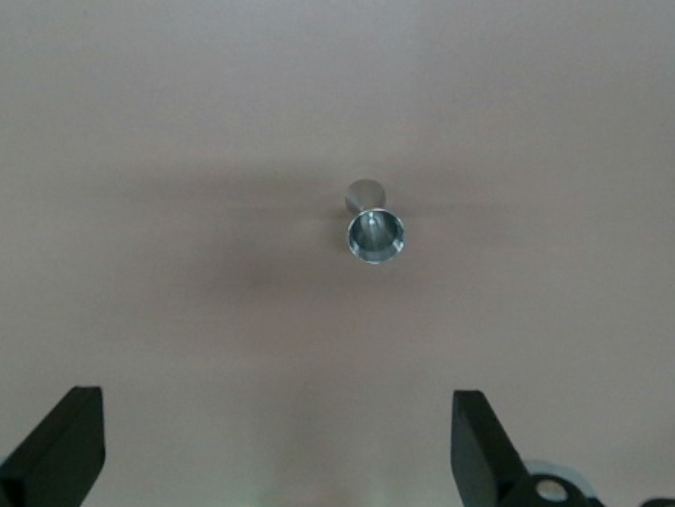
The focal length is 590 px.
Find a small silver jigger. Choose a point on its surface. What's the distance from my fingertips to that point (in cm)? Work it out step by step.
Where the fingertips would meet: at (281, 398), depth ≈ 16.4 cm
Small silver jigger: at (376, 232), depth ≈ 52.3 cm
Forward = object depth - fingertip depth = 52.3 - 16.4 = 35.9 cm
Right of the fingertips ≈ 6.1 cm
Down from the fingertips ≈ -1.1 cm
Distance = √(forward² + right² + down²) = √(35.9² + 6.1² + (-1.1)²) = 36.4 cm
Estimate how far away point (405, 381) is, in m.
0.653
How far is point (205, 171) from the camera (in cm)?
59.3
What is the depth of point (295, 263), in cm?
61.8
